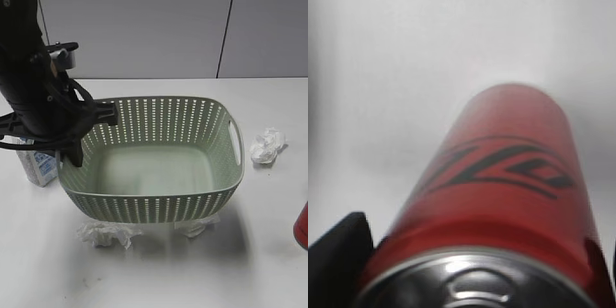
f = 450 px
quick q: the cola at pixel (493, 198) farther from cam than point (312, 21)? Return a boolean.
=> false
I'd like to know the distance between the cola at pixel (493, 198) and point (318, 187).
=> I get 7.2 inches.
Can you tell if point (557, 282) is closer to the camera than point (318, 187)? Return a boolean.
=> true
Is the camera more than 4 inches away from point (391, 47)? Return a boolean.
=> true
What depth would a depth sensor at the camera report for point (415, 251)?
=> Point (415, 251) sits about 3.3 inches away.
